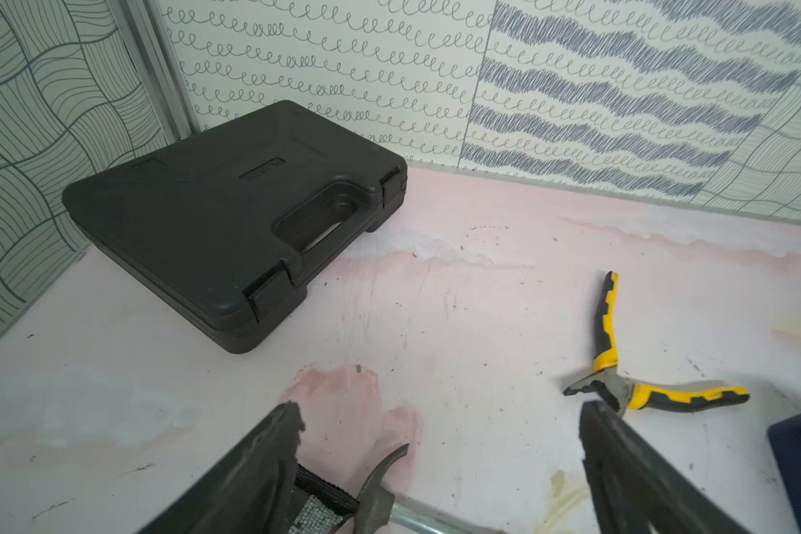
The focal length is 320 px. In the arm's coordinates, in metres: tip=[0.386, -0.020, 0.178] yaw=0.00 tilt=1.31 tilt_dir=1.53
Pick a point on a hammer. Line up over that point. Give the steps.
Hammer: at (381, 508)
Spot straight below the gripper: (406, 524)
Offset right in the picture ~ -0.016 m
Offset up in the picture ~ 0.006 m
Picture right, in the arm's axes = (cos(yaw), sin(yaw)) = (cos(0.00), sin(0.00)) = (1.000, 0.000)
Picture up, in the arm's axes = (-sin(yaw), cos(yaw)) = (0.000, 1.000)
Move = offset right * picture right + offset up * picture up = -0.016 * (1.000, 0.000) + 0.006 * (0.000, 1.000) = (-0.016, 0.006) m
New position = tip + move = (0.386, -0.020) + (-0.016, 0.006) = (0.370, -0.014) m
Distance to move = sqrt((-0.016)**2 + 0.006**2) = 0.017 m
Already lined up (within 0.02 m)? 0.017 < 0.02, so yes
